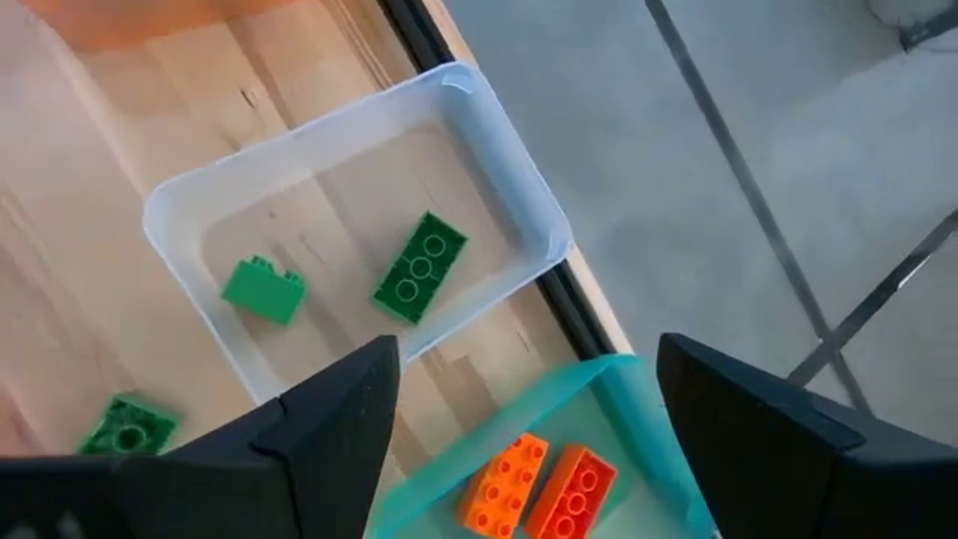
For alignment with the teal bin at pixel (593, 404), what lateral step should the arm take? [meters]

0.065 m to the right

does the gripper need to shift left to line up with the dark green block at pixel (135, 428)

yes

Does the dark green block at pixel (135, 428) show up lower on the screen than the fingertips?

yes

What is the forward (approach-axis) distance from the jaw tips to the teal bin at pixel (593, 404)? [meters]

0.194 m

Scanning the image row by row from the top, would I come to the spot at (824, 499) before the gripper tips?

no

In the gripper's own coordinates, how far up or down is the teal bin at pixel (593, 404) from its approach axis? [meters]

0.155 m down

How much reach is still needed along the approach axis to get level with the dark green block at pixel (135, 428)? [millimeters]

92 mm

